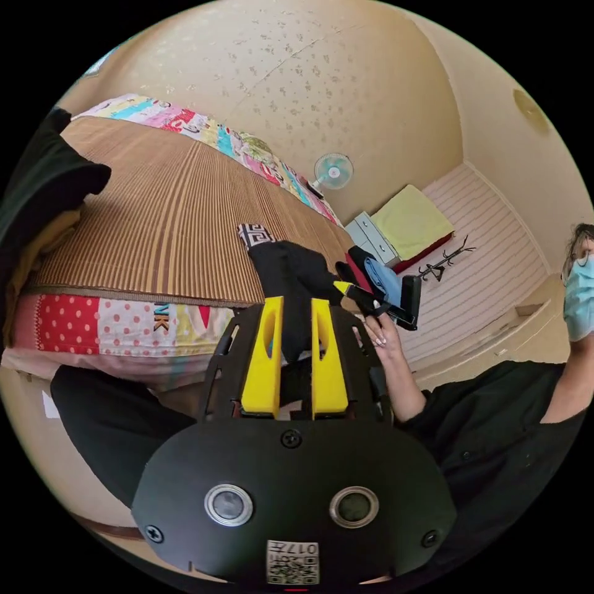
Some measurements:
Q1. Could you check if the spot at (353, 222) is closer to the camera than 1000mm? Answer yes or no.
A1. no

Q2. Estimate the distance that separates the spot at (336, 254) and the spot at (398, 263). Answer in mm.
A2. Roughly 1889mm.

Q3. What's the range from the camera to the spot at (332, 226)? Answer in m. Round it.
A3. 1.36m, roughly.

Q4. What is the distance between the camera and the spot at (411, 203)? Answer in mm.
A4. Roughly 2108mm.

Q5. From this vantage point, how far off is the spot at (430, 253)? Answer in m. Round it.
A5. Close to 2.19m.

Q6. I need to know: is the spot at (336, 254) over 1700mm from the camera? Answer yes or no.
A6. no

